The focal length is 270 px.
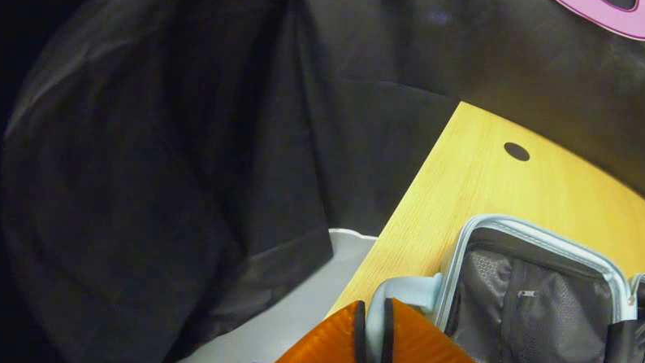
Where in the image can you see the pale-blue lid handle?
(400, 290)

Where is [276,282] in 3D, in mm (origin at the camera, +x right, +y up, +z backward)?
(-165, -367, -793)

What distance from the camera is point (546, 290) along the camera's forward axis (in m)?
0.150

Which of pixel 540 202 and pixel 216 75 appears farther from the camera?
pixel 216 75

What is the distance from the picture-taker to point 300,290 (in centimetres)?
84.5

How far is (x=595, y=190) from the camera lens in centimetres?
28.2

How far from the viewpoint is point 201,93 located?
0.395 m

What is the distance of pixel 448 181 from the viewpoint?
311 millimetres

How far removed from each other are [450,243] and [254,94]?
45.3 centimetres

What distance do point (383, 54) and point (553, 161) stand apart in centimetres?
42.3

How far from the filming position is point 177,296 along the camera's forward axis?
524 millimetres

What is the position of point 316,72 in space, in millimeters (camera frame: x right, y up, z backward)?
(-24, 271, -532)

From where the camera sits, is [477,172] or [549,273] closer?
[549,273]

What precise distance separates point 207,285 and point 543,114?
0.927 m

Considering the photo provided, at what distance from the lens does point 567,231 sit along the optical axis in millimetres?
232

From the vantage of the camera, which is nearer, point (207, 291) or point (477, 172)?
point (477, 172)

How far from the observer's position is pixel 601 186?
28.8 centimetres

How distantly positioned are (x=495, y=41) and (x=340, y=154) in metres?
0.498

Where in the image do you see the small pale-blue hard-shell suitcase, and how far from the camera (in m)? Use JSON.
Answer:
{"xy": [551, 308], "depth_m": 0.136}

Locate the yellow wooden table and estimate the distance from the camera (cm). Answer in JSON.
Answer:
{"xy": [511, 185], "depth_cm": 30.0}
